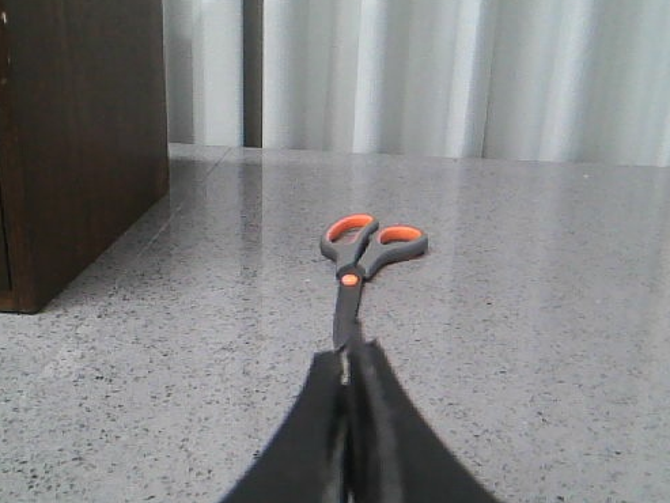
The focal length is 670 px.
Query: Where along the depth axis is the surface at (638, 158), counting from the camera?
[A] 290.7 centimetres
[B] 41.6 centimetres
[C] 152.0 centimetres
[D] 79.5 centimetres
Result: D
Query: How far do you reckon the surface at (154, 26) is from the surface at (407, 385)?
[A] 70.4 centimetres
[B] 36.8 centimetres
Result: B
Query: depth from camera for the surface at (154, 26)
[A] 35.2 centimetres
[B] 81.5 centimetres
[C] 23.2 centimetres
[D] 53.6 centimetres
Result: D
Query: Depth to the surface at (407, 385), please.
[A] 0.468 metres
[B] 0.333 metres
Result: B
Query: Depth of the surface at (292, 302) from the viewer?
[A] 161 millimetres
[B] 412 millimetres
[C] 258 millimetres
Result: B
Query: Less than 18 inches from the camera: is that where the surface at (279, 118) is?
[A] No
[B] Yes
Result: A
